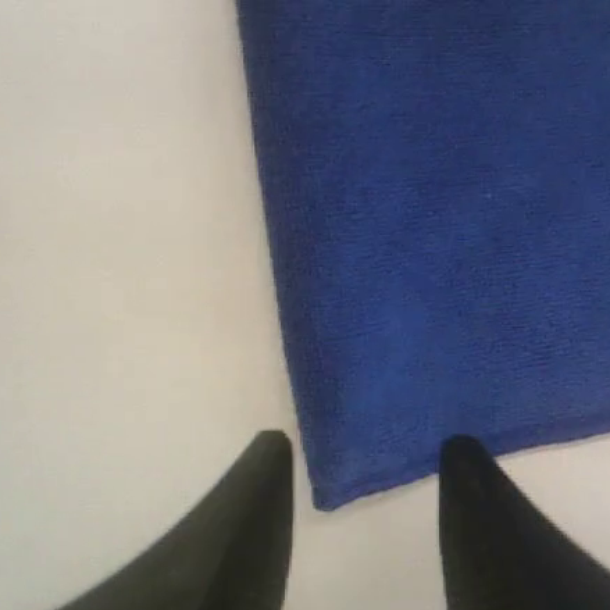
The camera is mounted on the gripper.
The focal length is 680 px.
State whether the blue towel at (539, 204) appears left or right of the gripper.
The blue towel at (539, 204) is positioned to the gripper's right.
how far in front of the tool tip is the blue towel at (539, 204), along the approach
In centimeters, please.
Along the tool axis, the blue towel at (539, 204) sits beyond the tool tip by 6.0 cm.
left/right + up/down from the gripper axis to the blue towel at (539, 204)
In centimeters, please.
In gripper coordinates, pointing the fingers straight at the blue towel at (539, 204) calls for a shift of 4.3 cm to the right and 3.7 cm up.
